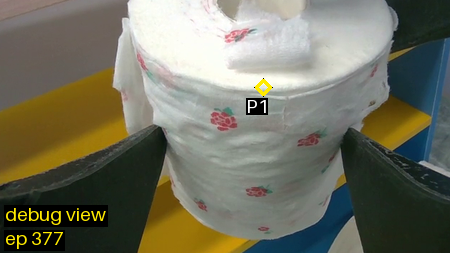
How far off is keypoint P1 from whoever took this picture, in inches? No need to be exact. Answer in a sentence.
Its depth is about 4 in.
